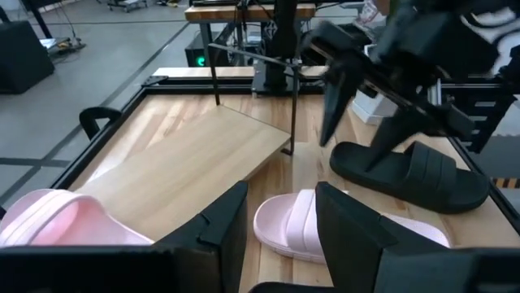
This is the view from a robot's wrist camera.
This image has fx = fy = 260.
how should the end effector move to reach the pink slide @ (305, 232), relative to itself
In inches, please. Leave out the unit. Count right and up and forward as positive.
1.8, -6.3, 7.2
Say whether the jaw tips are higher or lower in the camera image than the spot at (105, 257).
higher
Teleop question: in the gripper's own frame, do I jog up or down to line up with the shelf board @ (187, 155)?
down
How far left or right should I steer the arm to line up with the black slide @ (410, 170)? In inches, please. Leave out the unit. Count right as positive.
8.7
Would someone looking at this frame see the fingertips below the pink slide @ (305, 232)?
no
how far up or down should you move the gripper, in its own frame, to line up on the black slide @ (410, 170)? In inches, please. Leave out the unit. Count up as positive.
-4.5
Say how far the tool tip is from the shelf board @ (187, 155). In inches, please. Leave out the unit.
15.7
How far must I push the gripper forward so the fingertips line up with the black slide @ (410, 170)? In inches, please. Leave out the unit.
10.8
